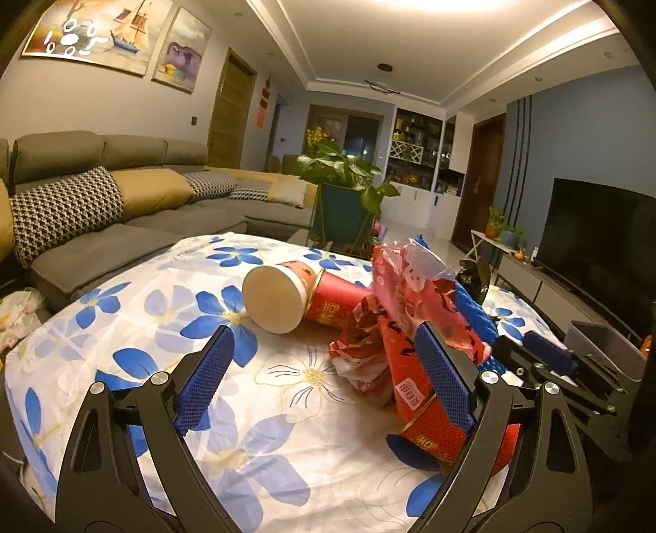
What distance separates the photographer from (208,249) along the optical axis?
1.317 feet

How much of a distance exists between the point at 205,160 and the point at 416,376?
2550 mm

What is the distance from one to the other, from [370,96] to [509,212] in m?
3.432

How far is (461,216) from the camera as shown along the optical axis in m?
3.959

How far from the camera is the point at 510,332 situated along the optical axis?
282mm

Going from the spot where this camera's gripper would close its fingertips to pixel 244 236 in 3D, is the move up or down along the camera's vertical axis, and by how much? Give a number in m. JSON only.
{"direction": "up", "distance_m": 0.092}

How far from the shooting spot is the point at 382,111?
431.1cm

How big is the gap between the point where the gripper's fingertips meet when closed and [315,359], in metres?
0.120

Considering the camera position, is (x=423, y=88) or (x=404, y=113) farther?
(x=404, y=113)

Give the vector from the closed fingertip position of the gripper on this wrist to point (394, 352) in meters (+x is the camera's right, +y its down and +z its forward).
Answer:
(0.044, 0.023, 0.018)

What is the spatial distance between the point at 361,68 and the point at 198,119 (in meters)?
2.805

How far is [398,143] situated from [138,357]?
206.24 inches

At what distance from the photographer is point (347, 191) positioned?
0.618m

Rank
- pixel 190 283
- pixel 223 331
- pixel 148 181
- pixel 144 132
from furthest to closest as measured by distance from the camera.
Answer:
pixel 144 132 → pixel 148 181 → pixel 190 283 → pixel 223 331

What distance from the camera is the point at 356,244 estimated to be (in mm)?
692

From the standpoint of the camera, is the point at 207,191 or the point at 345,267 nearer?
the point at 345,267

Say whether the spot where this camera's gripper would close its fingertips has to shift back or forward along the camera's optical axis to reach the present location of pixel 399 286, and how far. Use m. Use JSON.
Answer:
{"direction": "forward", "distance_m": 0.042}

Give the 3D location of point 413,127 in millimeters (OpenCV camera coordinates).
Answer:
(1763, -2730, 4315)

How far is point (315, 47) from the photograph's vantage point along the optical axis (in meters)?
2.672

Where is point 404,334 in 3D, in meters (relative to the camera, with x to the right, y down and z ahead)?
(0.050, 0.046, 0.150)

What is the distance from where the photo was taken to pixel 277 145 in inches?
188.31

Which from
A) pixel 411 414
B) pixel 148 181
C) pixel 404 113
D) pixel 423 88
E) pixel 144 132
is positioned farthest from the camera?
pixel 404 113

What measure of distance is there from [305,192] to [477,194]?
3.027 m

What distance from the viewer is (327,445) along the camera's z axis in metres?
0.146

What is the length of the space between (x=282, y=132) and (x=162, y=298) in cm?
528.4

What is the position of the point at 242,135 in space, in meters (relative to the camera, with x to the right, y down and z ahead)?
(-1.200, -1.822, 3.114)

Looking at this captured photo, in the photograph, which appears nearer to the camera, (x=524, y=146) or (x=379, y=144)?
(x=524, y=146)
